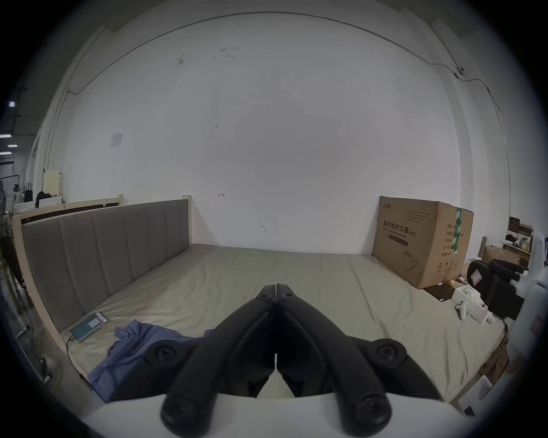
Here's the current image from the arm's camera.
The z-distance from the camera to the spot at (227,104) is 103.4 centimetres.
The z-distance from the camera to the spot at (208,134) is 107.8 centimetres.
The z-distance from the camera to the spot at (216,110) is 104.3 centimetres.
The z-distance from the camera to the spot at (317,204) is 115.0 centimetres.
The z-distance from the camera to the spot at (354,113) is 101.3 centimetres.
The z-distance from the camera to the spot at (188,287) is 61.2 centimetres.
